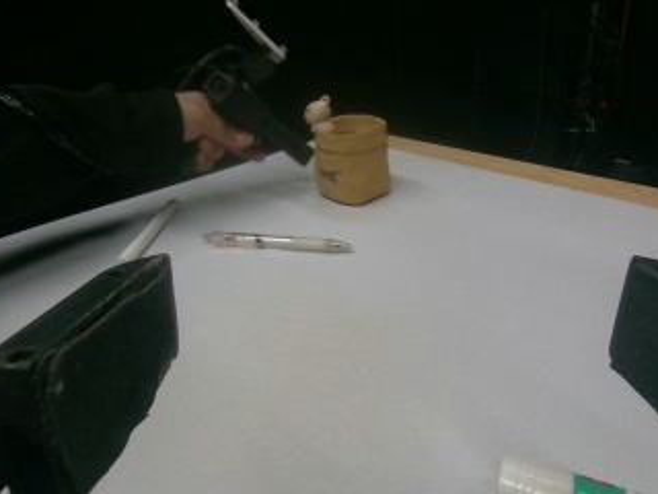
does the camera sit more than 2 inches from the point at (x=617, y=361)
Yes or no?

yes

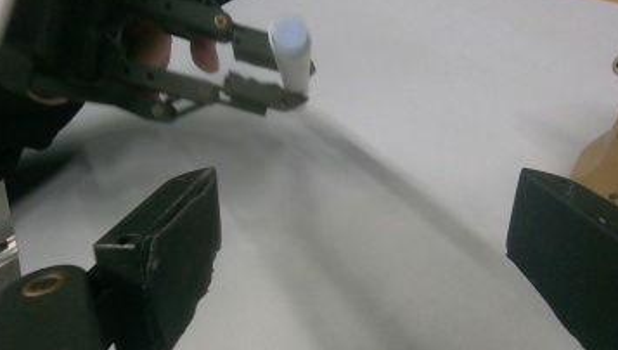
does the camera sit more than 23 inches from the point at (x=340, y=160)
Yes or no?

no

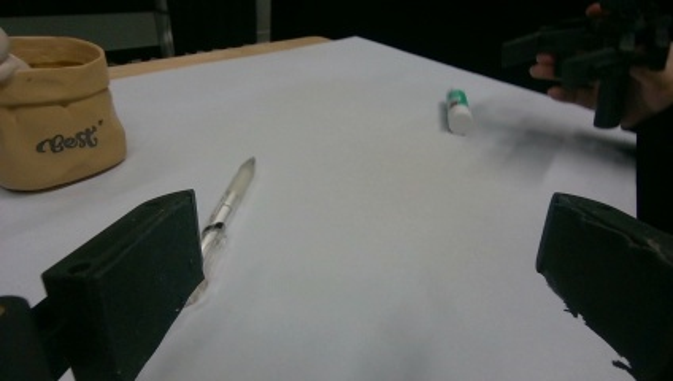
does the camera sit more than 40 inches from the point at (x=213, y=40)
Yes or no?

yes

